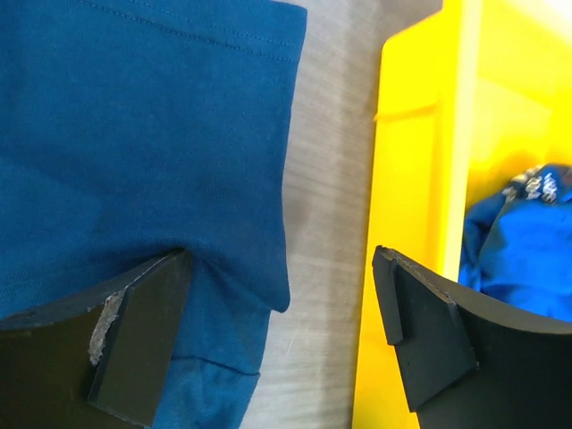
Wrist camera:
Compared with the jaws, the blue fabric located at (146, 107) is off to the left.
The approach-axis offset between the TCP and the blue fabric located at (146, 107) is 37 millimeters.
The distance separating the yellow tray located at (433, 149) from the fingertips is 84 millimeters.
